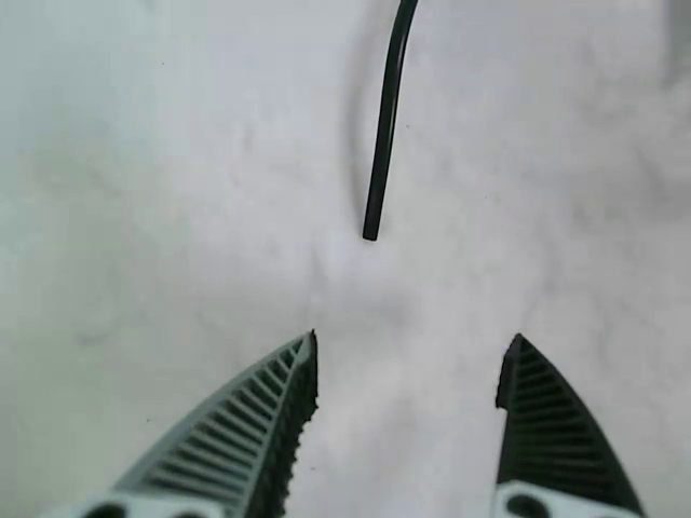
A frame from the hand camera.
The image puts the point at column 162, row 174 at a depth of 6.8 inches.
From the point at column 273, row 158 to the point at column 366, row 349 it is 2.9 inches.
The point at column 273, row 158 is at a depth of 6.7 inches.
The 3D distance between the point at column 162, row 174 and the point at column 410, row 435 comes to 4.8 inches.
The image puts the point at column 569, row 331 at a depth of 6.1 inches.
A string stretched from the point at column 414, row 57 to the point at column 569, row 331 would measure 4.1 inches.
